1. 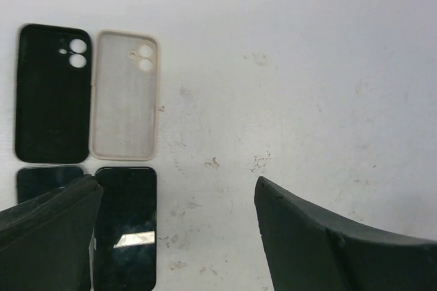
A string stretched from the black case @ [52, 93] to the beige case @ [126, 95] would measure 8.1cm.
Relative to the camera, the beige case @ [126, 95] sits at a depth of 31.8cm.
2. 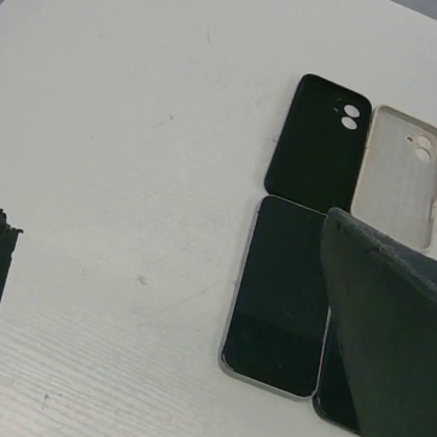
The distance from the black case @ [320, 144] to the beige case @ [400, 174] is 8.1cm.
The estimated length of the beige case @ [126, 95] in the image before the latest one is 15.5cm.
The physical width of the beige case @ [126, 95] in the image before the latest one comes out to 7.6cm.
